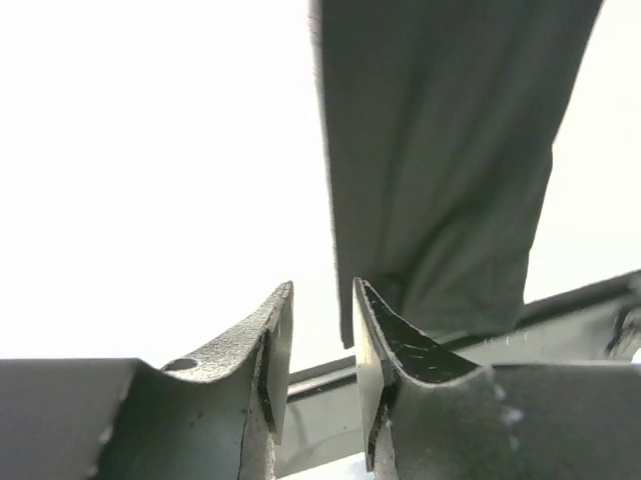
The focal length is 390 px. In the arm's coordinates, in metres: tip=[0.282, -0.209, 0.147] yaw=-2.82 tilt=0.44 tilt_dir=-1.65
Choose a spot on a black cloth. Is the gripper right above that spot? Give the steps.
Black cloth: pixel (446, 92)
Going straight down, the gripper lands at: (287, 178)
Offset right in the picture ≈ 0.108 m
Offset up in the picture ≈ 0.054 m
Picture right, in the arm's axes = (cos(yaw), sin(yaw)) = (cos(-2.82), sin(-2.82)) = (-0.949, -0.316)
Picture up, in the arm's axes = (-sin(yaw), cos(yaw)) = (0.316, -0.949)
Move = offset right * picture right + offset up * picture up = 0.108 * (-0.949, -0.316) + 0.054 * (0.316, -0.949) = (-0.085, -0.085) m
New position = tip + move = (0.282, -0.209) + (-0.085, -0.085) = (0.197, -0.294) m
Length of the move = sqrt((-0.085)^2 + (-0.085)^2) = 0.120 m
Lined up (within 0.02 m)? 0.120 >= 0.02, so no
